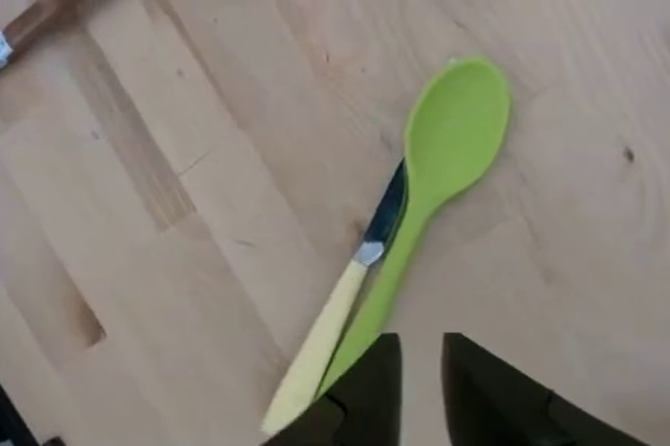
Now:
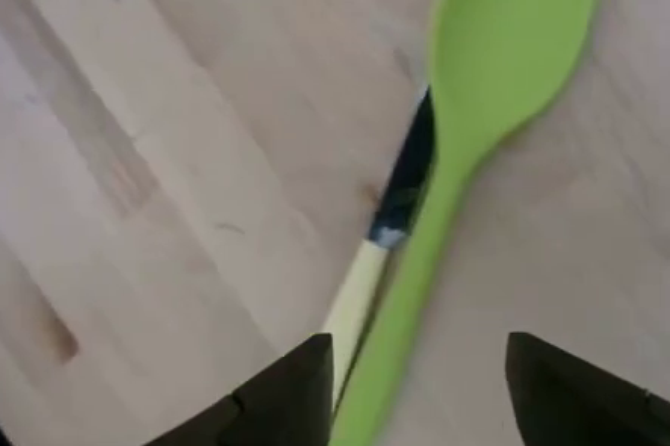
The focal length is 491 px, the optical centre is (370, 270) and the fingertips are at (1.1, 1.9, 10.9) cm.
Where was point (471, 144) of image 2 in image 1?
[429, 201]
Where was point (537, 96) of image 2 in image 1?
[471, 173]
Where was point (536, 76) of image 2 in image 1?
[471, 161]
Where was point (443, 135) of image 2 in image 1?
[412, 193]
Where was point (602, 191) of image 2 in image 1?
[509, 236]
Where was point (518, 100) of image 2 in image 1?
[459, 175]
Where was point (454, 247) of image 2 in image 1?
[412, 268]
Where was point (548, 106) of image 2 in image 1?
[478, 180]
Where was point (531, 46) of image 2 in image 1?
[469, 142]
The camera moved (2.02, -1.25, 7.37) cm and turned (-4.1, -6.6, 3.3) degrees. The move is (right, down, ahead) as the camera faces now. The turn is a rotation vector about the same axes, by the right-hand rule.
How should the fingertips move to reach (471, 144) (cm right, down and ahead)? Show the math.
Same point in image 1: (429, 201)
Lens distortion: small, but the shift is too small to rely on once the turn is undone
Depth by eye ≈ 15.4 cm
Right of the camera = (x - centre x) · depth / focal length = (471 - 370) · 15.4 / 491 = 3.2 cm
Down from the camera = (y - centre y) · depth / focal length = (144 - 270) · 15.4 / 491 = -4.0 cm
Offset = (right, down, depth) - fingertips = (3.2, -4.0, 15.4) - (1.1, 1.9, 10.9) = (2.1, -5.9, 4.5) cm
Between the fingers? no
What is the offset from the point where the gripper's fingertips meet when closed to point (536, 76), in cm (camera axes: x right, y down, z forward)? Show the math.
Same point in image 1: (471, 161)
Lens distortion: small
Corrected for the turn = (471, 161) rotated by (4.1, 6.6, -3.3) degrees = (526, 112)
Disparity in y = 112 - 76 = 36 px
Pixels from centre = 112 - 270 = -158 px
Depth = (focal length · move down - pixels from centre · move ahead) / disparity = (491 · (-1.25) - (-158) · 7.37) / 36 = (-613.75 - (-1164.46)) / 36 = 550.71 / 36 = 15.3 cm
Right of the camera = (x - centre x) · depth / focal length = (536 - 370) · 15.3 / 491 = 5.2 cm
Down from the camera = (y - centre y) · depth / focal length = (76 - 270) · 15.3 / 491 = -6.0 cm
Offset = (right, down, depth) - fingertips = (5.2, -6.0, 15.3) - (1.1, 1.9, 10.9) = (4.1, -7.9, 4.4) cm
Between the fingers? no
